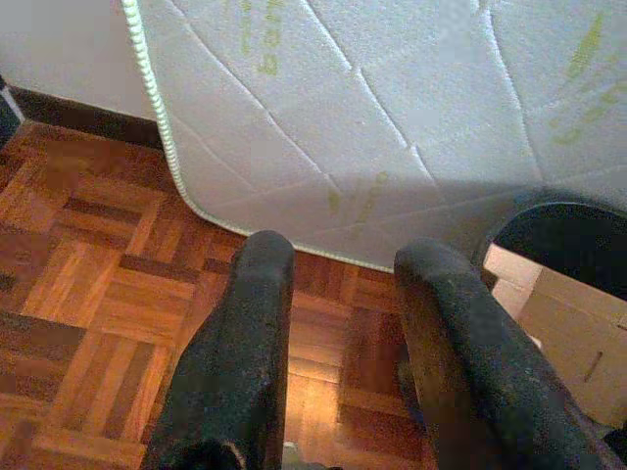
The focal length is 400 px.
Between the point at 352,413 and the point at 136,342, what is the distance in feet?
1.058

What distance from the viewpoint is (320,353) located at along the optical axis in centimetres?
59.0

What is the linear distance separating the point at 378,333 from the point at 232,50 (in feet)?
1.470

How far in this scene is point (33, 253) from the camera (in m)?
0.601

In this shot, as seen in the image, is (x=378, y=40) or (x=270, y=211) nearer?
(x=378, y=40)

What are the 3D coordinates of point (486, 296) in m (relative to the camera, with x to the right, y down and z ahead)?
(0.031, 0.011, 0.071)

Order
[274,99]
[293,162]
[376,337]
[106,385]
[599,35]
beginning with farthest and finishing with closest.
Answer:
[376,337]
[106,385]
[293,162]
[274,99]
[599,35]

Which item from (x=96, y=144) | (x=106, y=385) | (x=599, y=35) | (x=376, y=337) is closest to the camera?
(x=599, y=35)

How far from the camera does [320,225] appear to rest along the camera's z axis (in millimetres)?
572

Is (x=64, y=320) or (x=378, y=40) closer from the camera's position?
(x=378, y=40)

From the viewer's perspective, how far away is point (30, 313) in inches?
22.05

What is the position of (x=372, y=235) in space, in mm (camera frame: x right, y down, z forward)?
(81, 1, 572)

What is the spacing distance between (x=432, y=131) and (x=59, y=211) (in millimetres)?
591

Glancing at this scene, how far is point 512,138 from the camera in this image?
373 mm

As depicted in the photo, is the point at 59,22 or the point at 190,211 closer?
the point at 59,22

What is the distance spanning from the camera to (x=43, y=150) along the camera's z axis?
0.683m

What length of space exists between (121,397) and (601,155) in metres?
0.627

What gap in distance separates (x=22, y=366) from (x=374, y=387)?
483mm

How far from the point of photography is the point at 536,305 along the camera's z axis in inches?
18.11

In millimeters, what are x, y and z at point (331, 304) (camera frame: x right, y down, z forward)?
(24, 109, 624)

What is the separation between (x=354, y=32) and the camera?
1.008 feet

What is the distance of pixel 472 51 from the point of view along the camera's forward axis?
0.998ft

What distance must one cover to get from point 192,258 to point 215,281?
0.054 meters
